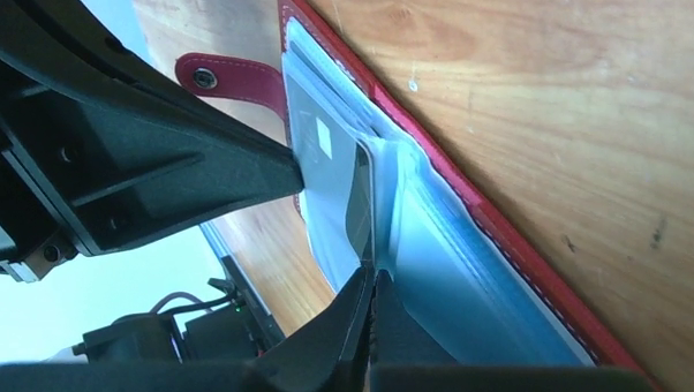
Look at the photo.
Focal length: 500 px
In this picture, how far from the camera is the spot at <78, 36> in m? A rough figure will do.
Looking through the camera, the spot at <78, 36> is about 0.18 m away.
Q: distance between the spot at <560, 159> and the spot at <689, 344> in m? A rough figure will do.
Measured point to point, the spot at <560, 159> and the spot at <689, 344> are 0.03 m apart.
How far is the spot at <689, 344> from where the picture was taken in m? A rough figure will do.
The scene depth at the spot at <689, 344> is 0.07 m.
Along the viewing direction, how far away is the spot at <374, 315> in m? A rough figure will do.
The distance from the camera to the spot at <374, 315> is 0.10 m.
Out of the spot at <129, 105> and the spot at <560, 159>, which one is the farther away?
Checking the spot at <129, 105> against the spot at <560, 159>, the farther from the camera turns out to be the spot at <129, 105>.
